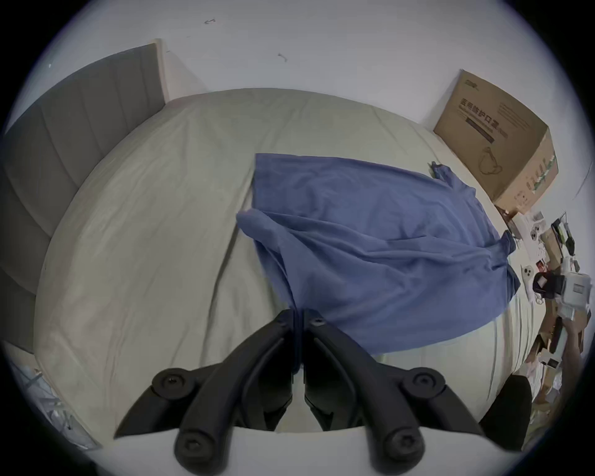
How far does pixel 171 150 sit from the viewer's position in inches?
11.12

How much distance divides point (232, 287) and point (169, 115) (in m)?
0.683

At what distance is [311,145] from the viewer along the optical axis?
1.067 feet

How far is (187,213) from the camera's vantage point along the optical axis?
205mm

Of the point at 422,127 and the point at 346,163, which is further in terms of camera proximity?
the point at 422,127

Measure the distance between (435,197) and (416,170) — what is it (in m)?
0.096

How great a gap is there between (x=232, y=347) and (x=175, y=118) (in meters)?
0.649

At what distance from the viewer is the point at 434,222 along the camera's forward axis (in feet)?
0.830

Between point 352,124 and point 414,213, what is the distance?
34.8 centimetres

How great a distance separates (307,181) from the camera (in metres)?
0.257

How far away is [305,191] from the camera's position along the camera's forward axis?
0.244 metres

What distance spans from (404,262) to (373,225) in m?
0.064

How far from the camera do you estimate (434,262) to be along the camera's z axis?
19.6 centimetres

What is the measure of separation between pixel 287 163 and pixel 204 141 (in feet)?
0.655

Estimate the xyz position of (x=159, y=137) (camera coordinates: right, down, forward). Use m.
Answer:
(-0.362, -0.266, 0.317)

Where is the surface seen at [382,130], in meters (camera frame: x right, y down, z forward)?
(0.271, -0.348, 0.455)

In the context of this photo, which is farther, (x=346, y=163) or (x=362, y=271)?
(x=346, y=163)

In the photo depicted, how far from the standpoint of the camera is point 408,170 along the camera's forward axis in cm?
32.8

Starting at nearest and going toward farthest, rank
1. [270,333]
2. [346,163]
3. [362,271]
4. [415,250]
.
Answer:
[270,333], [362,271], [415,250], [346,163]

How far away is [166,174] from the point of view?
24.1cm

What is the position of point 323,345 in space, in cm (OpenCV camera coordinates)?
(1.1, 4.7, 6.8)

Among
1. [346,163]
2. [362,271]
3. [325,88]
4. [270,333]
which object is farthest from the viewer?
[325,88]

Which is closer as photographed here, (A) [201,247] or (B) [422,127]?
(A) [201,247]
